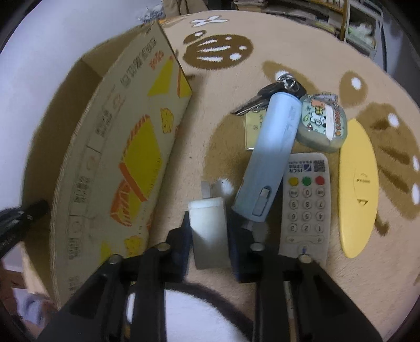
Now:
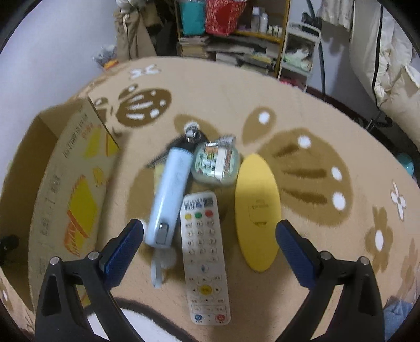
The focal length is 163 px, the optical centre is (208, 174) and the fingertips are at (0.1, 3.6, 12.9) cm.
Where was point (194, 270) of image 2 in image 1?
[292, 252]
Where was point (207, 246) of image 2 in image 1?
[313, 222]
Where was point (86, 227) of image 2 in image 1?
[145, 187]
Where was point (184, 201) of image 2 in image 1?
[290, 161]
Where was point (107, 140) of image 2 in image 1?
[179, 77]
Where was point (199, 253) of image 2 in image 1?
[303, 231]
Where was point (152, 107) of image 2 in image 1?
[231, 51]
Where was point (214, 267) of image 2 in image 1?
[318, 250]
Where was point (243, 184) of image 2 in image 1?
[348, 152]
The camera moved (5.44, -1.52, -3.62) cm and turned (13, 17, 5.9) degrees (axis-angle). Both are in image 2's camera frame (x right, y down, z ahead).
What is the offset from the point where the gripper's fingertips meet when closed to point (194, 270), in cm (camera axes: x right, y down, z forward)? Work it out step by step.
Same point in image 1: (292, 252)
Lens distortion: too large to triangulate
Depth by eye ≈ 13.8 cm
Right of the camera ≈ -1.4 cm
Down from the camera ≈ 9.3 cm
From the fingertips = (right, down, depth) − fingertips = (-1.4, 9.3, 13.8) − (0.1, 3.6, 12.9) = (-1.5, 5.7, 0.9) cm
Between the fingers? no
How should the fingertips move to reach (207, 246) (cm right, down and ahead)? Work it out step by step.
Same point in image 1: (313, 222)
Lens distortion: too large to triangulate
Depth by eye ≈ 14.6 cm
Right of the camera ≈ -0.2 cm
Down from the camera ≈ 6.9 cm
From the fingertips = (right, down, depth) − fingertips = (-0.2, 6.9, 14.6) − (0.1, 3.6, 12.9) = (-0.3, 3.3, 1.7) cm
Between the fingers? no
